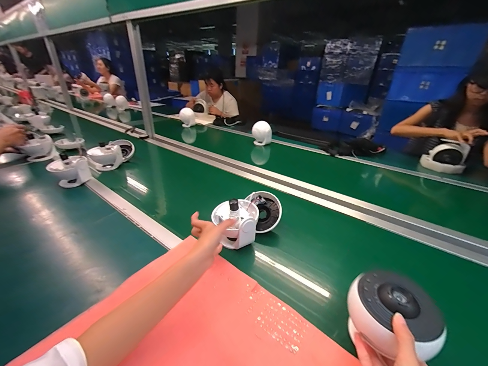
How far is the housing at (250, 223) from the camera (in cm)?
56.7
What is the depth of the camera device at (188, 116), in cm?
161.8
